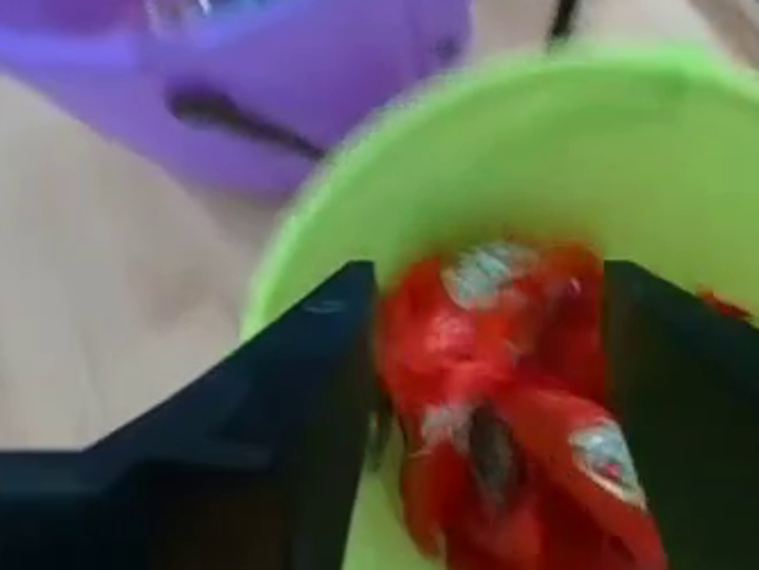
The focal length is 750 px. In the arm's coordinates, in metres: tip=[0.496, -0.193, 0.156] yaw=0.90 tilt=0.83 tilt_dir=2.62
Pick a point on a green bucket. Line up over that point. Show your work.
Green bucket: at (639, 149)
Going straight down, the gripper lands at: (535, 408)
Gap right in the image ≈ 0.031 m
Gap up in the image ≈ 0.059 m
Image right, in the arm's axes = (cos(yaw), sin(yaw)) = (cos(0.90), sin(0.90)) = (0.622, 0.783)
Image up, in the arm's axes = (-sin(yaw), cos(yaw)) = (-0.783, 0.622)
Move = gap right × image right + gap up × image up = 0.031 × (0.622, 0.783) + 0.059 × (-0.783, 0.622) = (-0.027, 0.061) m
Target = tip + move = (0.496, -0.193) + (-0.027, 0.061) = (0.469, -0.132) m
Distance to move = √((-0.027)² + 0.061²) = 0.067 m
Lined up already (within 0.02 m)? 0.067 ≥ 0.02, so no
